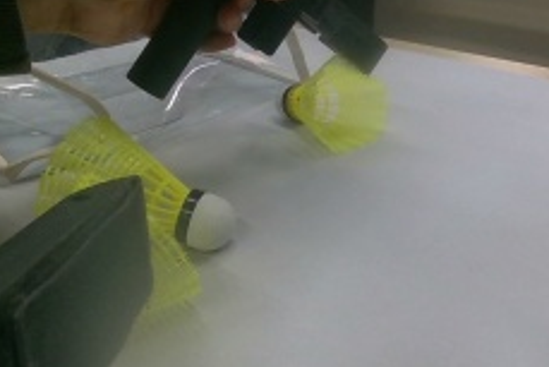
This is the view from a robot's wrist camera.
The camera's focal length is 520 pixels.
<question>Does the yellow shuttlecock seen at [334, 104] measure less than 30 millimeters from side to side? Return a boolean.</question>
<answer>False</answer>
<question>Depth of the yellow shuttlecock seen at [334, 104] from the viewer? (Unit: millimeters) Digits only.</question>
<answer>331</answer>
